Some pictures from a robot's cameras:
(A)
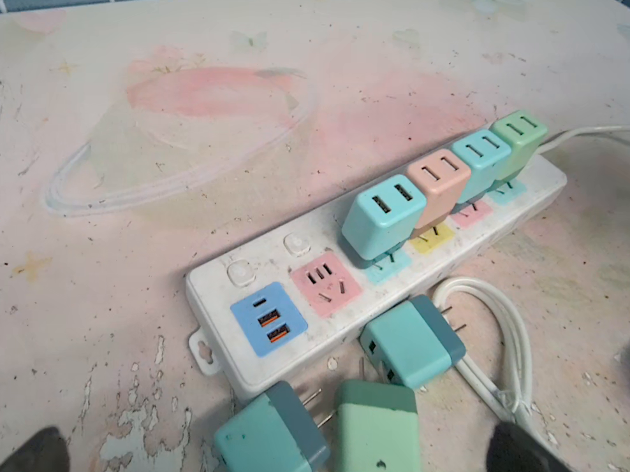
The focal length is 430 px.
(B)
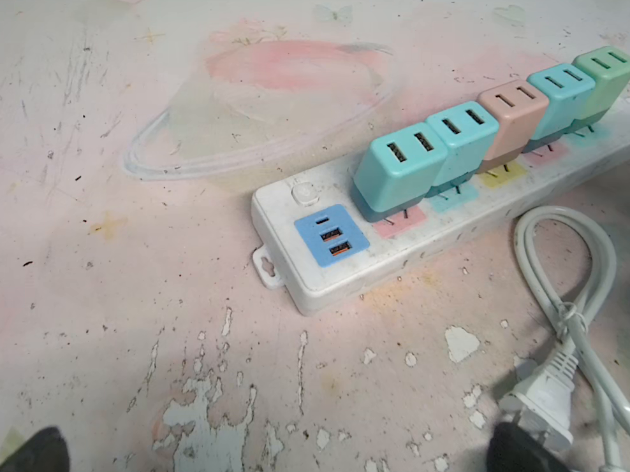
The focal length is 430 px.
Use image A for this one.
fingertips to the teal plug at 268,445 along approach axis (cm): 7.8
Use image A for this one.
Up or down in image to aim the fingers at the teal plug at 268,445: down
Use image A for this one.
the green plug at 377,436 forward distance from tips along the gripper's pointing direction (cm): 8.4
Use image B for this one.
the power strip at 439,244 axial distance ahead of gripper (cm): 16.3
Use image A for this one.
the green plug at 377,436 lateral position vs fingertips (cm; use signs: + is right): 5.6
